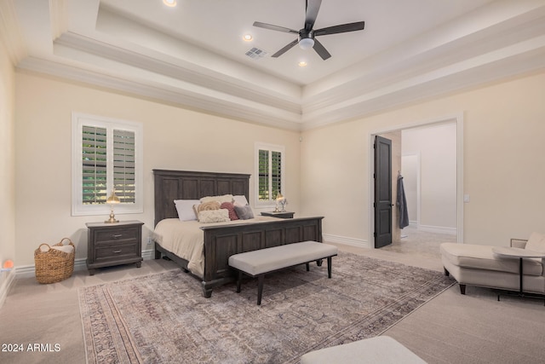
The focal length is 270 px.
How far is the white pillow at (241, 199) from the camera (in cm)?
552.5
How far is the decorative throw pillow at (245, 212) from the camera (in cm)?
482.0
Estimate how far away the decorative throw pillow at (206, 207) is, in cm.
451.6
